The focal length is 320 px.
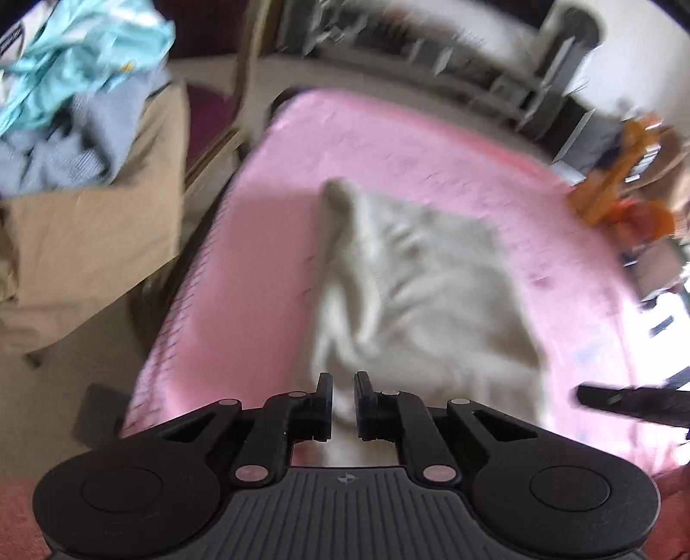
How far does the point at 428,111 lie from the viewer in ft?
5.433

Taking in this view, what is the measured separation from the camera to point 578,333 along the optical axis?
33.3 cm

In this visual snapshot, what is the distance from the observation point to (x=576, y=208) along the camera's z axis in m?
0.511

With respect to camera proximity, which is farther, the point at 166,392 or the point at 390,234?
the point at 390,234

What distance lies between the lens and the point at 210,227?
0.292m

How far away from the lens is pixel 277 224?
0.307 metres

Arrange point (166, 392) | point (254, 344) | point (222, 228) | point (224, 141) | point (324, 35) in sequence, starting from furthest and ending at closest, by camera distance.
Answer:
point (324, 35) > point (224, 141) > point (222, 228) > point (254, 344) > point (166, 392)

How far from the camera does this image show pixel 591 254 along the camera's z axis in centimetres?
46.7

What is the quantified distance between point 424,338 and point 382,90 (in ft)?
6.504

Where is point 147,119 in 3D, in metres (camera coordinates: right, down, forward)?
(-0.194, -0.180, 0.228)

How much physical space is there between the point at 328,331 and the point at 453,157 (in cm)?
43.4

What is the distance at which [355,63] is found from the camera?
1.825m

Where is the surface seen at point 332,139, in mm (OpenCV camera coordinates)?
(-23, -240, 426)

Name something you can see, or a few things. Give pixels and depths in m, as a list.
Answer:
- pink blanket (267,241): 0.292 m
- cream cloth (414,284): 0.262 m

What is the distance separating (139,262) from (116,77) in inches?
6.38

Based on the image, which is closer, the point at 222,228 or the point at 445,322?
the point at 445,322

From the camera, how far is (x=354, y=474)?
6.1 cm

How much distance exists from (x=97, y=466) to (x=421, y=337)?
0.216m
